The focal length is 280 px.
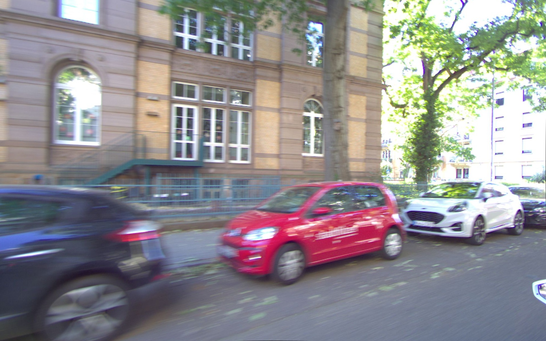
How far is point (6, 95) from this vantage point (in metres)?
9.81

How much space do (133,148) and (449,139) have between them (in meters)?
40.8

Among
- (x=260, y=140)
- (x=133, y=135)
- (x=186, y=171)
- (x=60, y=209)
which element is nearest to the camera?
(x=60, y=209)

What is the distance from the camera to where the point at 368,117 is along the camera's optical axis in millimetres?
16420

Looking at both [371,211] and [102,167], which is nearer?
[371,211]

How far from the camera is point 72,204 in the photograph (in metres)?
2.68

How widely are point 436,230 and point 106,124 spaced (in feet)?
38.6

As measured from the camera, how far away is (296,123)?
1430 centimetres

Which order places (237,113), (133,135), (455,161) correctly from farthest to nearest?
(455,161) → (237,113) → (133,135)

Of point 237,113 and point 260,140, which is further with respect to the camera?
point 237,113

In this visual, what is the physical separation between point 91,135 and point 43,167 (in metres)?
2.00

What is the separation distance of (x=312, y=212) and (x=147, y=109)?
1002 cm

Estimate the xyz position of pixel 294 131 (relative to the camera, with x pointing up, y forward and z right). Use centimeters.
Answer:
(198, 1427, 98)

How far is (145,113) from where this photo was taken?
1178 centimetres

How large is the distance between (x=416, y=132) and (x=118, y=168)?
670 inches

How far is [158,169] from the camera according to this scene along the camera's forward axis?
12.0 meters

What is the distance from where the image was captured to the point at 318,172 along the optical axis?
14.8 meters

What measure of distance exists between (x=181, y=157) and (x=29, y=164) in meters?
5.29

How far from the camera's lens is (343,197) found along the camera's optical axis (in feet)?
17.0

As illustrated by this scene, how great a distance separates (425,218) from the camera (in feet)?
22.6

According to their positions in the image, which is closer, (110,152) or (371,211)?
(371,211)

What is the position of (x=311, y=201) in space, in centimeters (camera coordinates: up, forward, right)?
(-45, 451, 59)

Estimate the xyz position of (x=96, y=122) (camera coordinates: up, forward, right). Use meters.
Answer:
(1.96, 11.29, -7.20)
